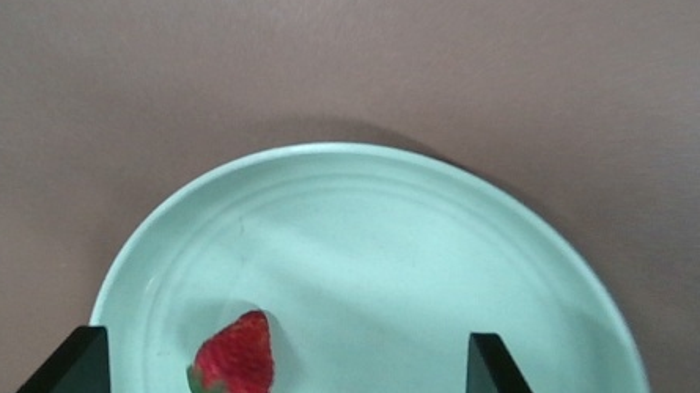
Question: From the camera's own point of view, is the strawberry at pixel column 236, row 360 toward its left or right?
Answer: left

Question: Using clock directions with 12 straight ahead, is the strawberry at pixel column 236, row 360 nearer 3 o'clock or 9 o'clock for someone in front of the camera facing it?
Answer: 3 o'clock

